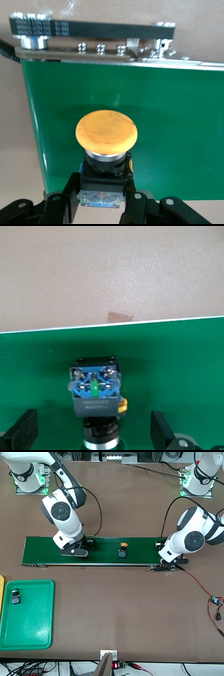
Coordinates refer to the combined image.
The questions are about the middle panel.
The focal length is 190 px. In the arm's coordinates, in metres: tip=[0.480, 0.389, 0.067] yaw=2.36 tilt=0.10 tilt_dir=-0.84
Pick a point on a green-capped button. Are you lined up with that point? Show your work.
Green-capped button: pixel (96, 399)
Going straight down, the gripper lands at: (95, 415)
Offset right in the picture: about 0.003 m
Offset up in the picture: about 0.021 m
Picture right, in the arm's axes = (cos(yaw), sin(yaw)) = (cos(2.36), sin(2.36)) = (-0.710, 0.704)
Picture up, in the arm's axes = (-sin(yaw), cos(yaw)) = (-0.704, -0.710)
Move = offset right * picture right + offset up * picture up = 0.003 * (-0.710, 0.704) + 0.021 * (-0.704, -0.710) = (-0.017, -0.013) m
New position = tip + move = (0.480, 0.389) + (-0.017, -0.013) = (0.463, 0.376) m
Length of the move = sqrt((-0.017)^2 + (-0.013)^2) = 0.021 m
Lined up (within 0.02 m)? 0.021 >= 0.02, so no
